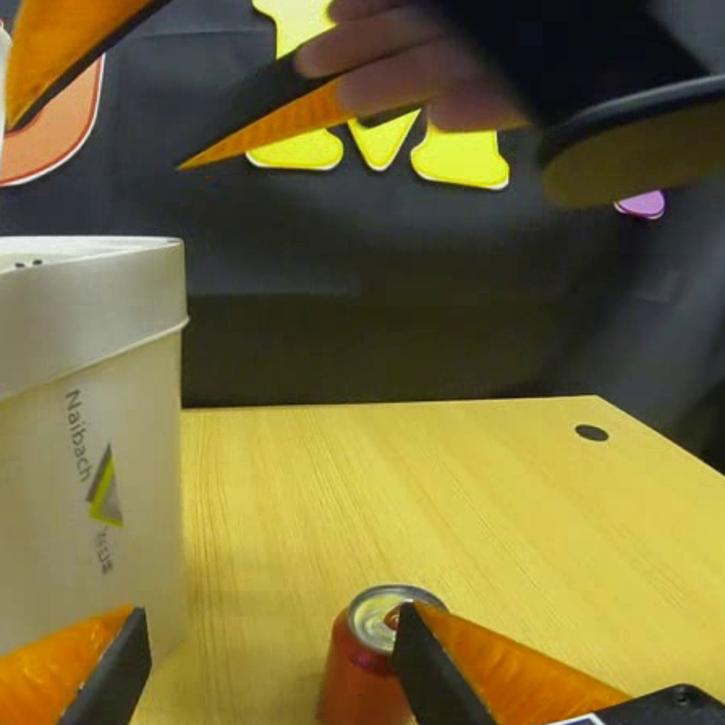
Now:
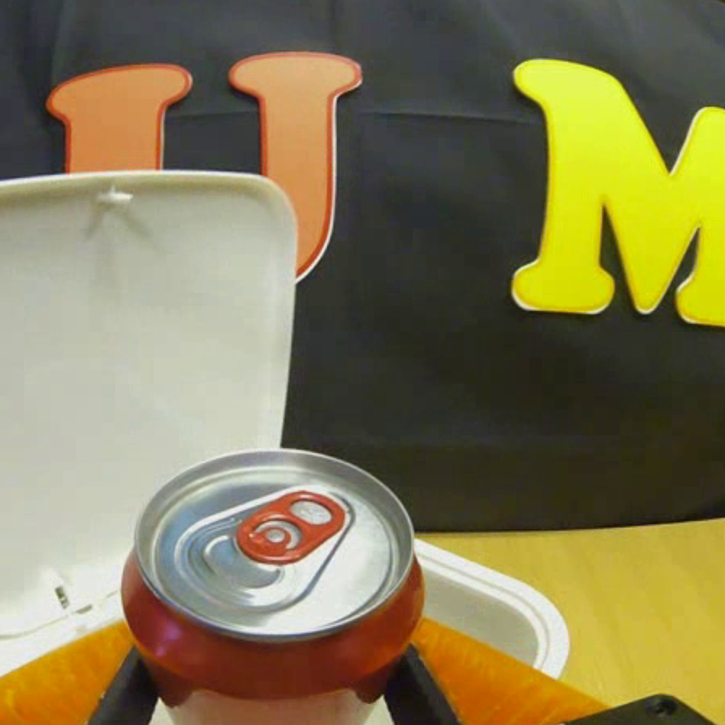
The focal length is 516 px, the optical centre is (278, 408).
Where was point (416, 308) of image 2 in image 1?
[163, 176]
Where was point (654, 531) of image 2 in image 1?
[453, 398]
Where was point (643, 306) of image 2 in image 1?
[376, 164]
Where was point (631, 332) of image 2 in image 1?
[368, 187]
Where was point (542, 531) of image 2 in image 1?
[328, 397]
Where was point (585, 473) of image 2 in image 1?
[353, 328]
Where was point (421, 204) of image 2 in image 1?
[167, 97]
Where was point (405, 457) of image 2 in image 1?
hidden
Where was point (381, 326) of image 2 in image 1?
[134, 193]
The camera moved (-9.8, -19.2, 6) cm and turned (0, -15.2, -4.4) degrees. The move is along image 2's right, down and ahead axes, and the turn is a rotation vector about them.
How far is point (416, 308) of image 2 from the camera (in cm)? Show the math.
In image 1: (163, 176)
Lens distortion: too large to triangulate
Depth ~ 47.2 cm
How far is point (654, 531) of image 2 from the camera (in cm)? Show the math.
In image 1: (453, 398)
Lens distortion: too large to triangulate
Depth ~ 58.1 cm
